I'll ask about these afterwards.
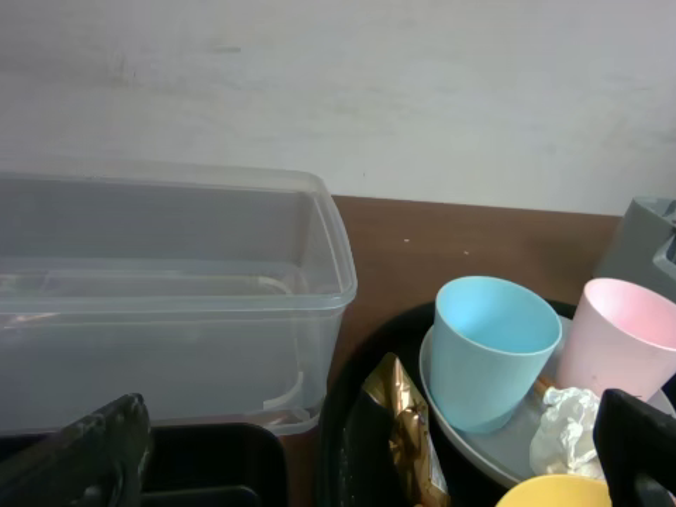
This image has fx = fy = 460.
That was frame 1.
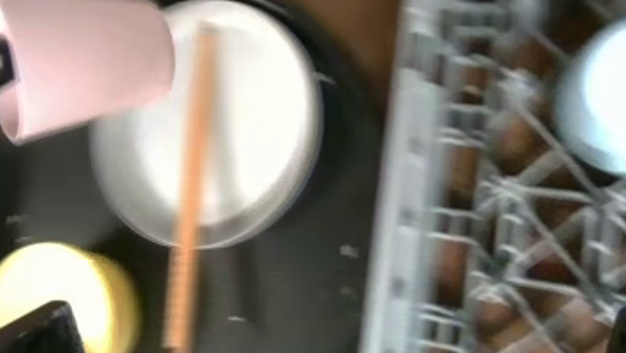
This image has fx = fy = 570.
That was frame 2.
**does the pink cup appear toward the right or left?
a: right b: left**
b

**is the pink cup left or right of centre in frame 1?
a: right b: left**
a

